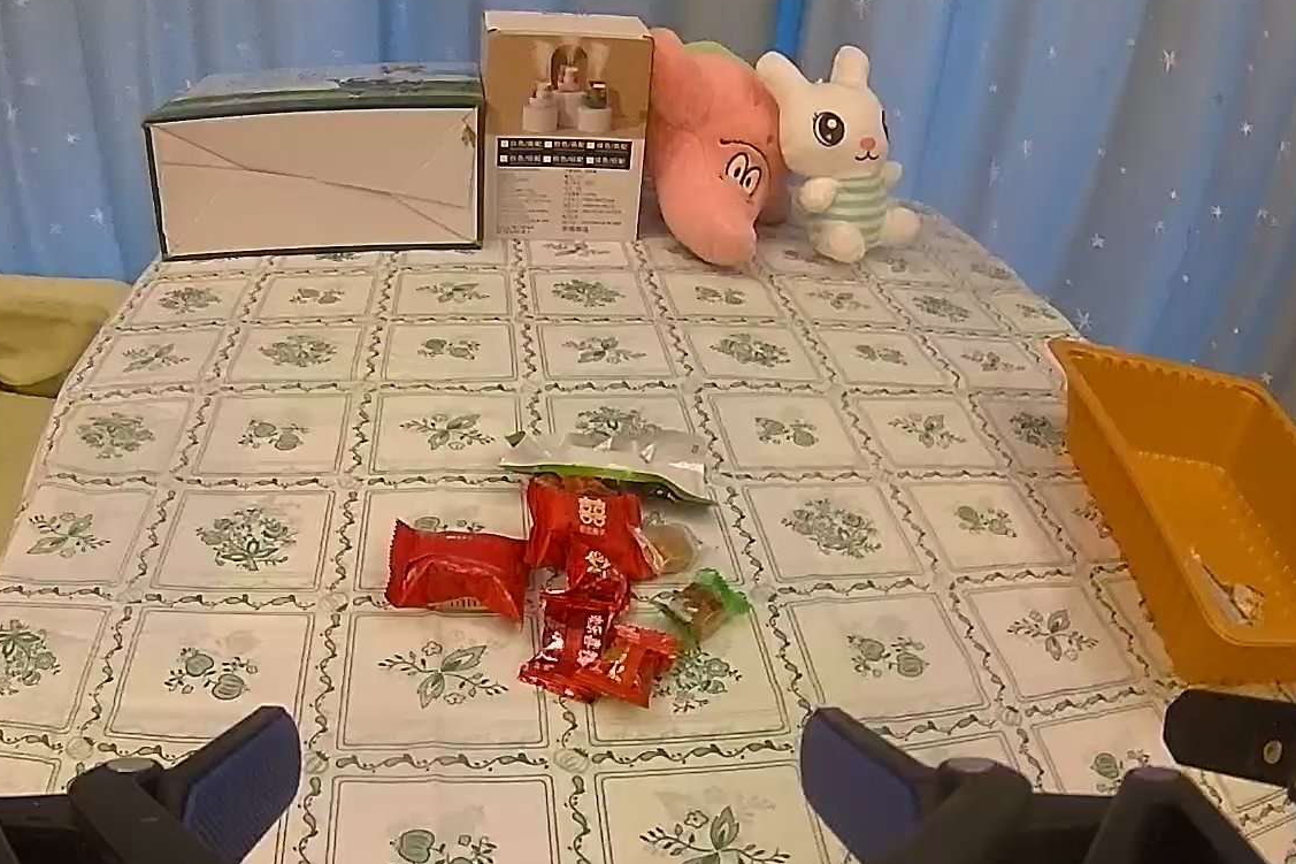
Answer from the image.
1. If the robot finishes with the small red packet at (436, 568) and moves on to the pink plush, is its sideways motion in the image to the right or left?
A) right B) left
A
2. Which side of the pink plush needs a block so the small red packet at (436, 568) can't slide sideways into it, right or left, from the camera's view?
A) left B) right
A
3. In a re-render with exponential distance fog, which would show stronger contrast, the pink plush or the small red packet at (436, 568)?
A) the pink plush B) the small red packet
B
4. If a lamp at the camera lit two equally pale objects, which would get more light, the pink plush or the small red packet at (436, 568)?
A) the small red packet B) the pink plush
A
